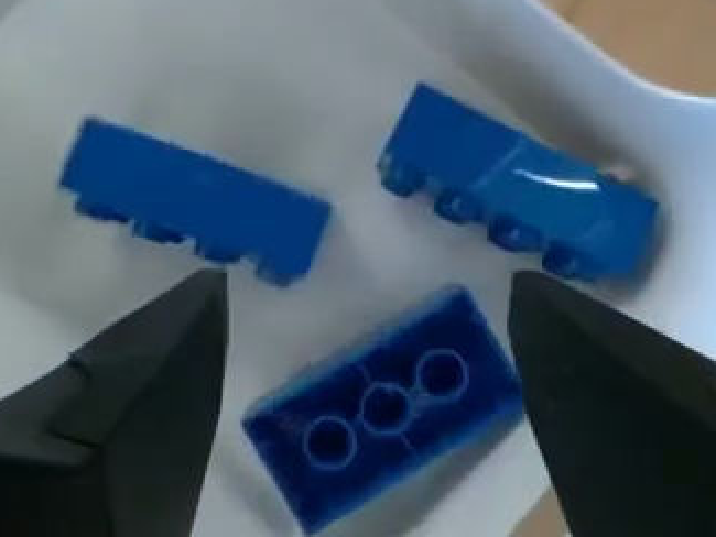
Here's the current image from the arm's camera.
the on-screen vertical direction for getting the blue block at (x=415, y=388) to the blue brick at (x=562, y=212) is up
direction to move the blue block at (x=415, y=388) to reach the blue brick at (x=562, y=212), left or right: right
